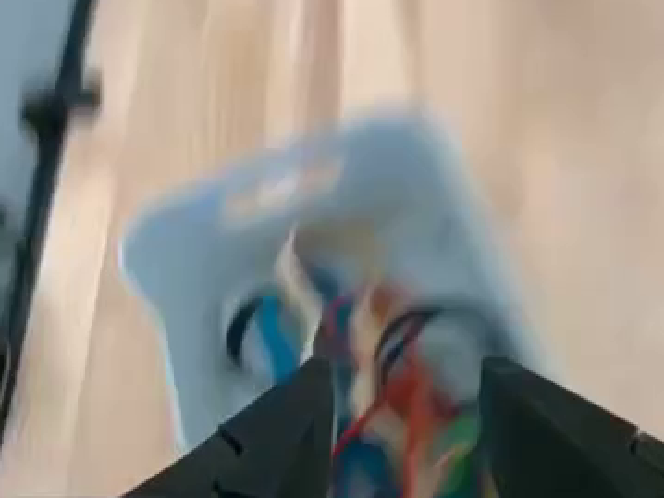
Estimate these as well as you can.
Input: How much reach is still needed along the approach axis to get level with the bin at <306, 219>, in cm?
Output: 17.9 centimeters
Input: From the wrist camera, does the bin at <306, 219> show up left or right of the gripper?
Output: left
